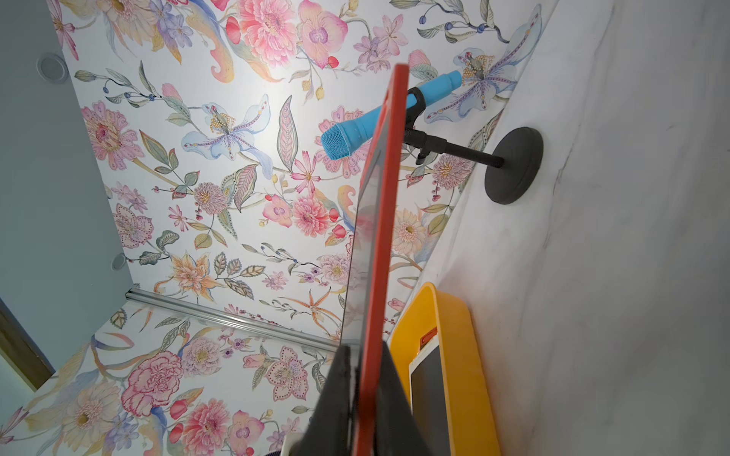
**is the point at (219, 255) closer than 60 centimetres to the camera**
No.

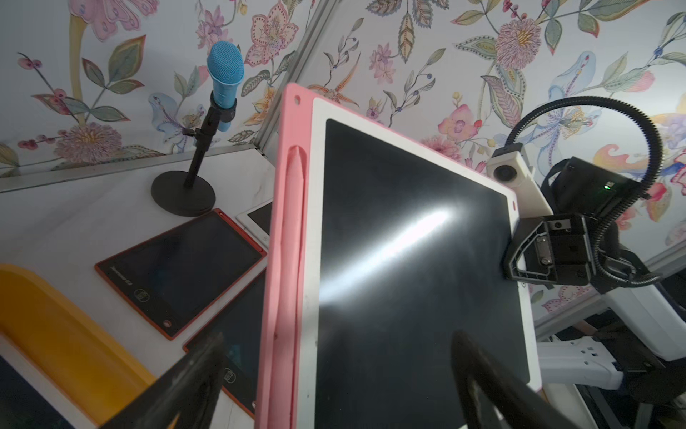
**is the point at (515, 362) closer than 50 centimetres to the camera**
Yes.

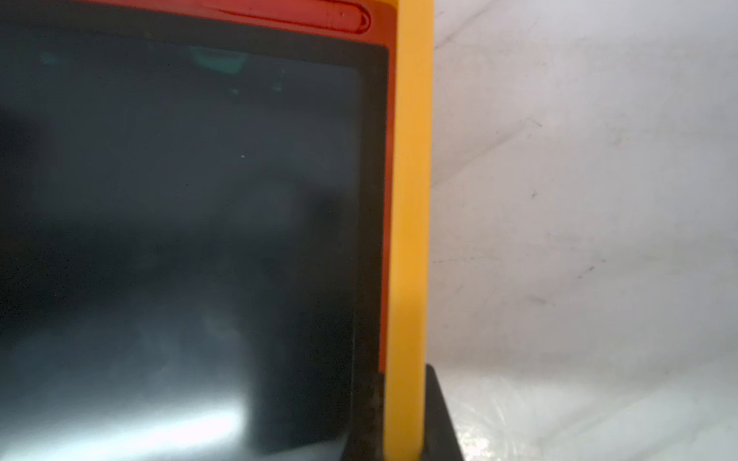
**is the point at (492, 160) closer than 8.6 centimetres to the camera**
No.

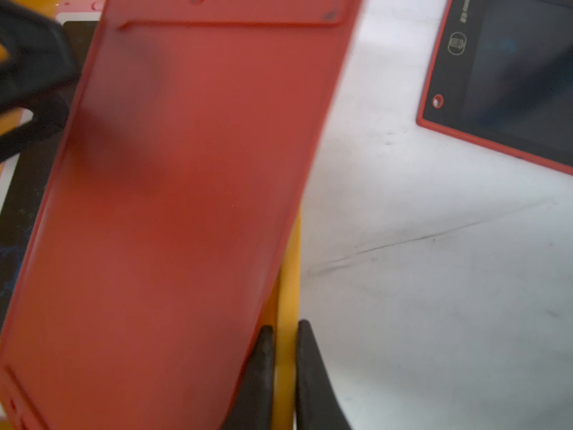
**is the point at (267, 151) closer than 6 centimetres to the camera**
No.

